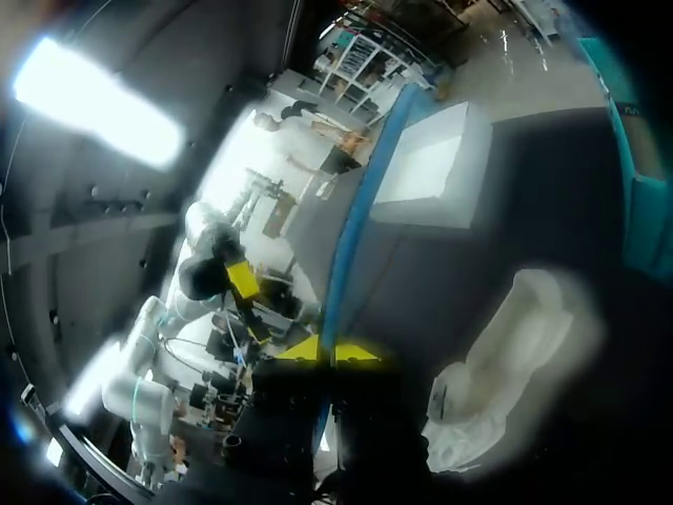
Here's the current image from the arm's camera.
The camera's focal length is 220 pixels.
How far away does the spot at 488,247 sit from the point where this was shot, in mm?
Around 310 mm.

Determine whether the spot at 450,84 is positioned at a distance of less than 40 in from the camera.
No.

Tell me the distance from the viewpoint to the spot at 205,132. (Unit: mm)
Around 3480 mm.

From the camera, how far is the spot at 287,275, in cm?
Around 497.3 cm.

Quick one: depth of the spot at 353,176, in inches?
Around 48.3 in.

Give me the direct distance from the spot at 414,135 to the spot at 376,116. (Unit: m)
Around 4.499 m.

